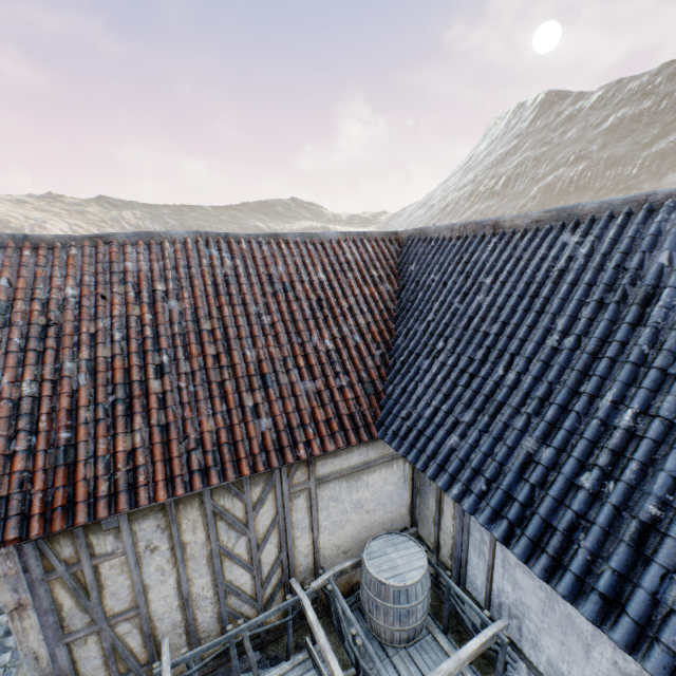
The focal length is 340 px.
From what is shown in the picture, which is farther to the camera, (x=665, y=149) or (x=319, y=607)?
(x=665, y=149)

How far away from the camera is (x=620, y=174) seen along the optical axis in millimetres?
66125

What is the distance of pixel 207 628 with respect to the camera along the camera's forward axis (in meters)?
4.57

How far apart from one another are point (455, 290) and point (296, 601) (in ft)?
16.5

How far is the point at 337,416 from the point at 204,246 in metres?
3.84

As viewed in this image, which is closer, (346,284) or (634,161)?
(346,284)

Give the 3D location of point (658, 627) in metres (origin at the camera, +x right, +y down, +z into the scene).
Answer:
(2.07, 1.87, 2.18)

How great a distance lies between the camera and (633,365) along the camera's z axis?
3047mm

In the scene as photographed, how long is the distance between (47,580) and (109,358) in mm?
2484

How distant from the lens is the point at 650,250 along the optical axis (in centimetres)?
345

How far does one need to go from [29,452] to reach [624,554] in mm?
5632

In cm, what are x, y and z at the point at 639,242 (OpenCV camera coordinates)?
(321, -102, 360)

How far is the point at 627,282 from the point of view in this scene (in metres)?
3.44

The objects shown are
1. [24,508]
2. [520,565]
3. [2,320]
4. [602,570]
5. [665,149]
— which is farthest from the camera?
[665,149]

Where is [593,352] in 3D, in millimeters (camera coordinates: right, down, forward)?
(2546, 142, 3373)

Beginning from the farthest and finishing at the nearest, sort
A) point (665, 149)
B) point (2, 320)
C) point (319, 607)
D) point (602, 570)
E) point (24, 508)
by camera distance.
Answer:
point (665, 149)
point (319, 607)
point (2, 320)
point (24, 508)
point (602, 570)

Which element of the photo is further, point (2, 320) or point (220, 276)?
point (220, 276)

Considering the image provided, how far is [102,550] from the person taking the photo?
3801 mm

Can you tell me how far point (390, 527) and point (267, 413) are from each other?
299 cm

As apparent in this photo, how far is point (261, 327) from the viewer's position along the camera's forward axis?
17.9 feet

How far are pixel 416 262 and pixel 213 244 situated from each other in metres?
3.88

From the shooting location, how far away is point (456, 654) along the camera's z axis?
387cm

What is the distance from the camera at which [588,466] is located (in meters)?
2.93
